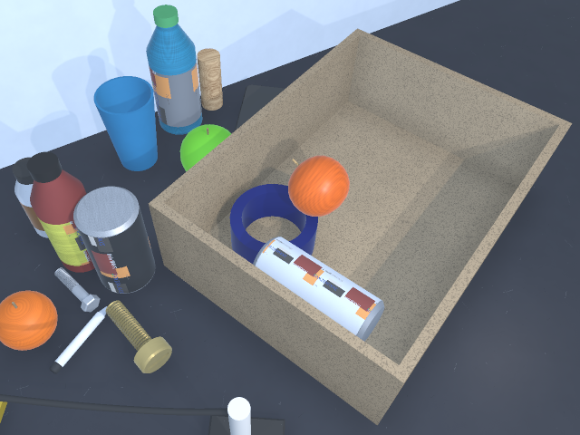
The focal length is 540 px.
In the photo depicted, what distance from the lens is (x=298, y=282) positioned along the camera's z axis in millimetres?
535

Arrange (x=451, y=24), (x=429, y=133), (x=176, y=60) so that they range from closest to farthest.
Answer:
(x=176, y=60) → (x=429, y=133) → (x=451, y=24)

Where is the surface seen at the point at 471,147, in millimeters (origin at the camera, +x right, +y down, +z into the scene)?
(248, -96, 749)

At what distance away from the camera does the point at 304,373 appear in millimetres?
572

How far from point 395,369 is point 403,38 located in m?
0.67

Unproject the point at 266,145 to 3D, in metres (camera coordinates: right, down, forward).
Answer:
(-0.030, -0.091, 0.680)

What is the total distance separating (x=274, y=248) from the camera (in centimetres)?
55.3

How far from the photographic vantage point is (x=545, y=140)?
0.68m

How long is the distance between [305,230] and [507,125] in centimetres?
29.7

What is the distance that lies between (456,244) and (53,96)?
72.8 cm

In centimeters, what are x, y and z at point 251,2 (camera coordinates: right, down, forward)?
(-7.5, -41.9, 104.2)

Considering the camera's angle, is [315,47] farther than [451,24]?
Yes

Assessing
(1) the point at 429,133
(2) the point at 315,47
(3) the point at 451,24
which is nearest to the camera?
(1) the point at 429,133

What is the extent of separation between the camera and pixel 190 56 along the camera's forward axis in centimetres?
68.9

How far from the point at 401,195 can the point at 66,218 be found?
16.59 inches

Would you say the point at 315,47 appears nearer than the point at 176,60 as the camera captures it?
No

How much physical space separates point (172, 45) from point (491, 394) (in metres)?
0.55

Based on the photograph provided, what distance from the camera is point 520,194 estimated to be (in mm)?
581

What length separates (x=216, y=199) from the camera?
2.108 ft

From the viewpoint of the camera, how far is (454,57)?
91.8 cm

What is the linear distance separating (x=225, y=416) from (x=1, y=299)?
0.30 metres

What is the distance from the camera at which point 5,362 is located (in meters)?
0.56

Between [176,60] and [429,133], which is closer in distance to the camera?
[176,60]
